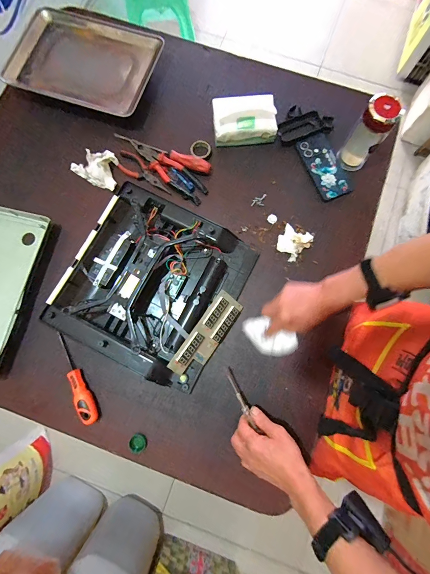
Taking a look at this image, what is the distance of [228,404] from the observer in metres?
0.59

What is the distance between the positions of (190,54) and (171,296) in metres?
0.63

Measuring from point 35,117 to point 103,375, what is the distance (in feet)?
2.18

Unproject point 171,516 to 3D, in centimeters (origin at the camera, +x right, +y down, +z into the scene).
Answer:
(-17.4, 93.5, 124.7)

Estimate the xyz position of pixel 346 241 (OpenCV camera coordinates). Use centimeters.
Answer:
(29.7, -10.4, 63.1)

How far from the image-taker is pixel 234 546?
1215mm

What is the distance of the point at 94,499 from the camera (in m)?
1.27

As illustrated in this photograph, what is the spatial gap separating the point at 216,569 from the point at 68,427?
3.296 ft

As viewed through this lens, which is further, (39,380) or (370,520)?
(39,380)

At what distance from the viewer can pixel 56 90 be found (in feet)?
2.21

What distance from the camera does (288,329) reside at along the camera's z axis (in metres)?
0.57

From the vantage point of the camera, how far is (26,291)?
0.62m

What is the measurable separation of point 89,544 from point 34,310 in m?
0.79

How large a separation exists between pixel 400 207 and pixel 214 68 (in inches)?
46.23

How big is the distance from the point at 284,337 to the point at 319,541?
0.30 m

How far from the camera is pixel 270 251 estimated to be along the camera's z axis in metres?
0.63

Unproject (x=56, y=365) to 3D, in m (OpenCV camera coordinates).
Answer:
(-0.323, 0.158, 0.613)

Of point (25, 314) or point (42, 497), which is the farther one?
point (42, 497)

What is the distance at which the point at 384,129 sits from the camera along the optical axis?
1.689ft

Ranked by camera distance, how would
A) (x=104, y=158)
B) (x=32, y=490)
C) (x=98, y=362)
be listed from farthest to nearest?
(x=32, y=490), (x=104, y=158), (x=98, y=362)

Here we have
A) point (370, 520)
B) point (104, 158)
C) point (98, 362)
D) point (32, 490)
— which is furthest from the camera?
point (32, 490)

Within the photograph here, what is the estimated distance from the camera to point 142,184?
66.4 cm

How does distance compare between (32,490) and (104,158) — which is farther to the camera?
(32,490)
